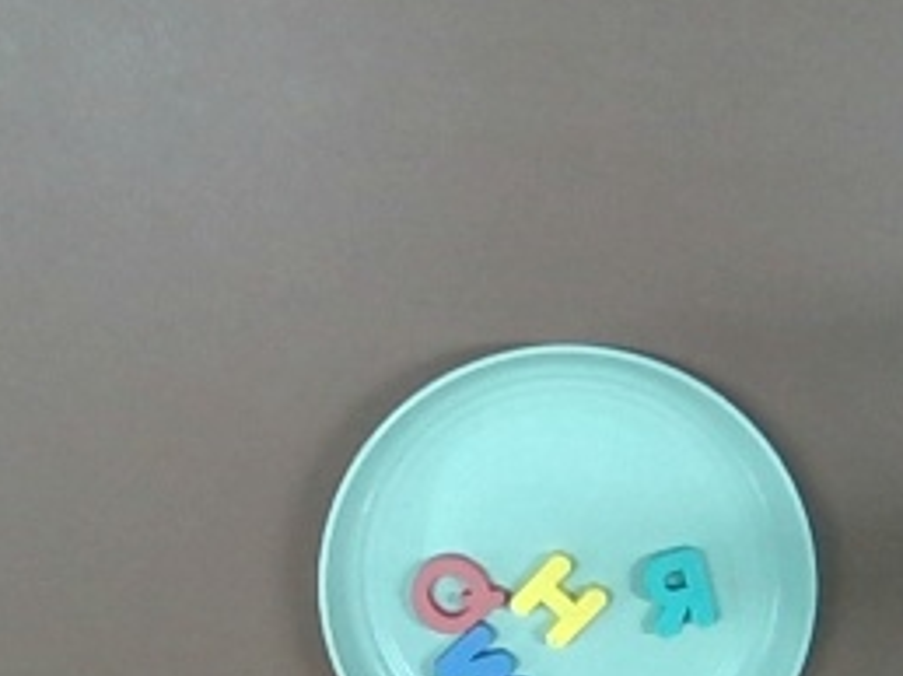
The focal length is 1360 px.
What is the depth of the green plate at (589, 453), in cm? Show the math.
True size ≈ 20.1 cm
Opposite edges: (320, 584), (817, 584)
Size in pixels = 817 - 320 = 497 px
Distance = focal length · true size / size in pixels = 1360 · 20.1 / 497 = 55.0 cm
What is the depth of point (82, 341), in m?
0.566
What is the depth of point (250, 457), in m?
0.570
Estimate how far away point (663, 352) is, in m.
0.556
